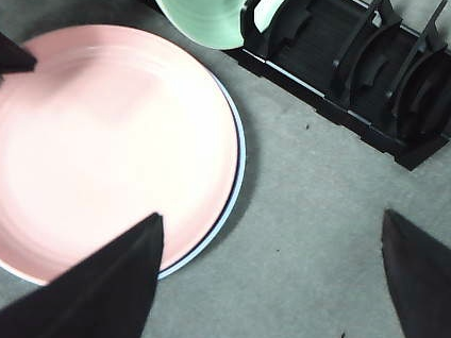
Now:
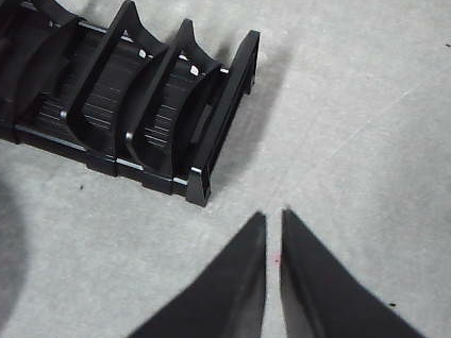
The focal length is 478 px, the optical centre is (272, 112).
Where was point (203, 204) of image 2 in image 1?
[411, 168]
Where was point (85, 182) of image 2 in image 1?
[311, 123]
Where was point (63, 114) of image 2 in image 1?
[336, 63]
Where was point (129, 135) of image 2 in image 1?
[389, 92]
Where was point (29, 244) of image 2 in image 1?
[262, 164]
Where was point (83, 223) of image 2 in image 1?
[307, 158]
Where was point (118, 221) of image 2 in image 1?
[336, 164]
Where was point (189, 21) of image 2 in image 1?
[446, 2]
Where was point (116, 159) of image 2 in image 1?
[348, 110]
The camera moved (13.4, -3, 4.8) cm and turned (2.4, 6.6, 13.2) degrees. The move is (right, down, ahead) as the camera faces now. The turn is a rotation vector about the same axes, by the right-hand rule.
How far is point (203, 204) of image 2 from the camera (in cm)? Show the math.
Match in image 1: (411, 168)
Lens distortion: small
Corrected for the turn = (411, 168) rotated by (-2.4, -6.6, -13.2) degrees = (365, 160)
Parallax in x = 365 − 203 = 162 px
Pixels from centre = 365 − 272 = 93 px
Depth = (focal length × move right − pixels from centre × move ahead) / parallax = (478 × 13.4 − 93 × 4.8) / 162 = (6405.2 − 446.4) / 162 = 5958.8 / 162 = 36.8 cm
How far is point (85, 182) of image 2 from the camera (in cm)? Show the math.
Match in image 1: (311, 123)
Lens distortion: small
Corrected for the turn = (311, 123) rotated by (-2.4, -6.6, -13.2) degrees = (260, 140)
Parallax in x = 260 − 85 = 175 px
Pixels from centre = 260 − 272 = -12 px
Depth = (focal length × move right − pixels from centre × move ahead) / parallax = (478 × 13.4 − (-12) × 4.8) / 175 = (6405.2 − (-57.6)) / 175 = 6462.8 / 175 = 36.9 cm
